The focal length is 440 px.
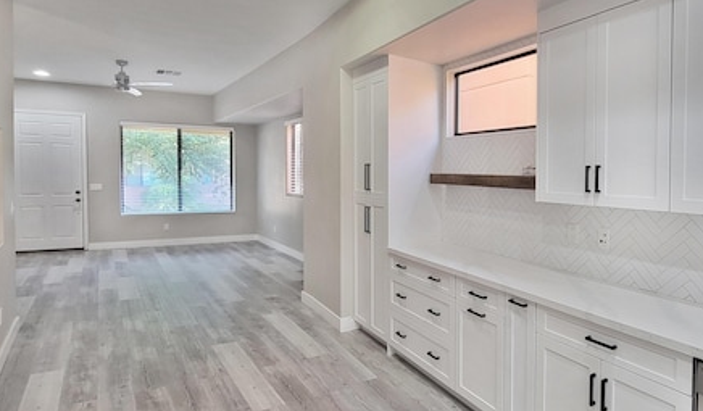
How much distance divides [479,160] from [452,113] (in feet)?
1.75

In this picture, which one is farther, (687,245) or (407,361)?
(407,361)

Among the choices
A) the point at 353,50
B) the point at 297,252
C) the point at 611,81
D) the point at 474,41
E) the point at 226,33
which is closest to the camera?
the point at 611,81

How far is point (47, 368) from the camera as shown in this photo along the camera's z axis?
3.49 m

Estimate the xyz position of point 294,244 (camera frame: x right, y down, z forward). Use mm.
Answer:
(-938, 642, 7629)

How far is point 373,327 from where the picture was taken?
3.81 meters

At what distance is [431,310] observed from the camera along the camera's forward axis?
9.88 ft

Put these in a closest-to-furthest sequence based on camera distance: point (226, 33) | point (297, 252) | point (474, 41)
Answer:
point (474, 41)
point (226, 33)
point (297, 252)

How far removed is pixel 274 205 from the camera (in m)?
8.43

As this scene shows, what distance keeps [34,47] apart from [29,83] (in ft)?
8.85

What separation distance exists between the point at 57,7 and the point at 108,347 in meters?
3.00

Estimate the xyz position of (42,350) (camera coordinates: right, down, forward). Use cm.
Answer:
(-247, 116, 381)

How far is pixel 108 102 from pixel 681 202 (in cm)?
873

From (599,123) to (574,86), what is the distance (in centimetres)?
24

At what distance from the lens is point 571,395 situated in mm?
2012

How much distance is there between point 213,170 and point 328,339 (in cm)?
604

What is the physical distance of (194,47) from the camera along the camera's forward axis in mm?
5259

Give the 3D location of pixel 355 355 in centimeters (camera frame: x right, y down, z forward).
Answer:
(5, 119, 360)

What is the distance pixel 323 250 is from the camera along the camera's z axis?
4504 mm

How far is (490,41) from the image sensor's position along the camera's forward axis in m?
2.95

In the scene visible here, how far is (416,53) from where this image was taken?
335 centimetres

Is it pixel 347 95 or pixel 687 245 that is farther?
pixel 347 95

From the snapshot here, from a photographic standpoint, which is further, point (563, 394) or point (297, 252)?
point (297, 252)
